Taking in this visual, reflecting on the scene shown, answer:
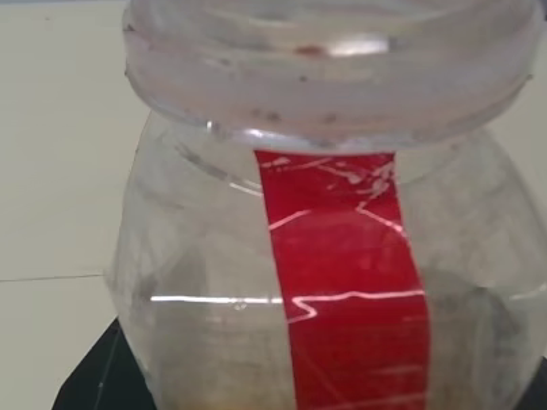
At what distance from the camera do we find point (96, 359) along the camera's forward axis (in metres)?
0.07

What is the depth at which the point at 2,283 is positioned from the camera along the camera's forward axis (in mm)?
229

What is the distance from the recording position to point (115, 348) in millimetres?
71

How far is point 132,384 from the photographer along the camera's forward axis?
65 millimetres
